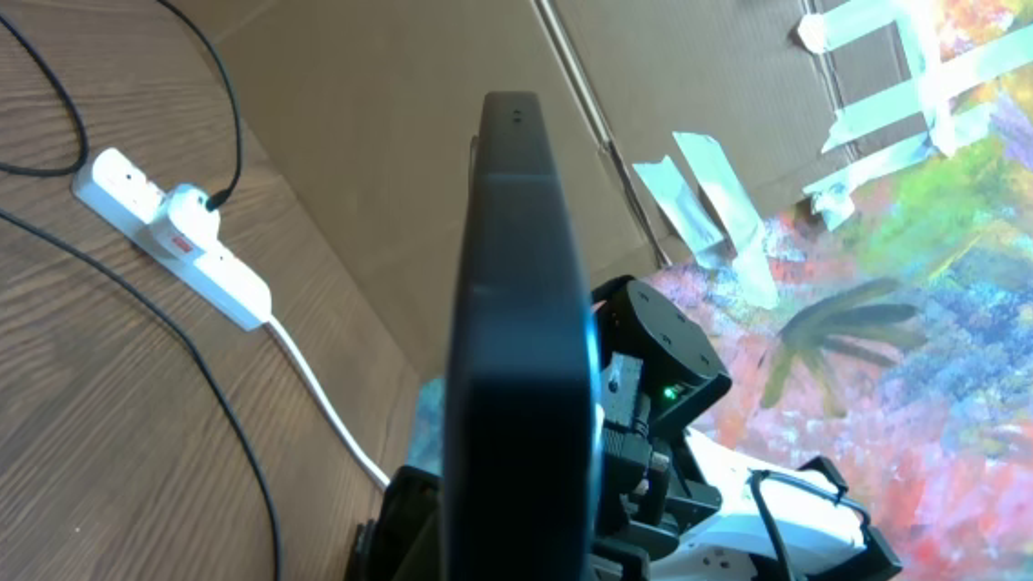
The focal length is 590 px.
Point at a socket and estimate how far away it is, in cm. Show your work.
Pixel: (155, 217)
Opposite edges: (93, 159), (271, 298)
Apparent size = sqrt((271 - 93)**2 + (298 - 159)**2) = 226 px
Actual size ~ 20.1 cm
Distance from the camera = focal length * actual size / apparent size = 590 * 20.1 / 226 = 52.5 cm
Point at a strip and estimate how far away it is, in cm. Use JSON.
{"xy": [897, 157], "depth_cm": 86.8}
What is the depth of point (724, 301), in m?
0.97
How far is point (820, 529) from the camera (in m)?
0.39
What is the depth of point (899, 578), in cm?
123.1
